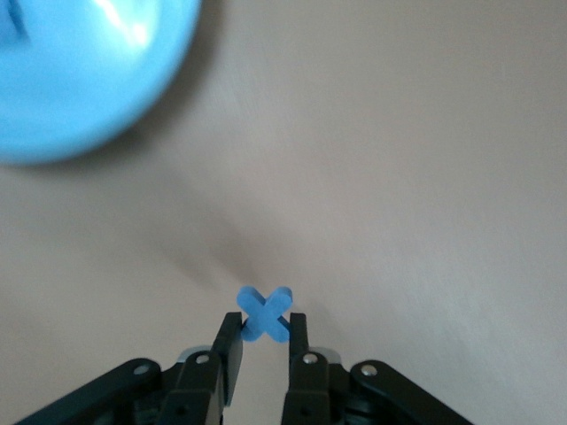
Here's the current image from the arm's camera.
[request] Give the depth of the spot at <376, 281> relative to the camera.
A. 320 millimeters B. 208 millimeters
[reply] B
[request] What depth does the camera see the blue plate at <71, 81> at?
A. 385 millimeters B. 97 millimeters C. 193 millimeters D. 49 millimeters
[reply] C
[request] How far from the camera would you say the spot at <168, 252> is?
A. 206 millimeters B. 300 millimeters
[reply] A
[request] The spot at <484, 326> — depth?
A. 211 millimeters B. 332 millimeters
[reply] A
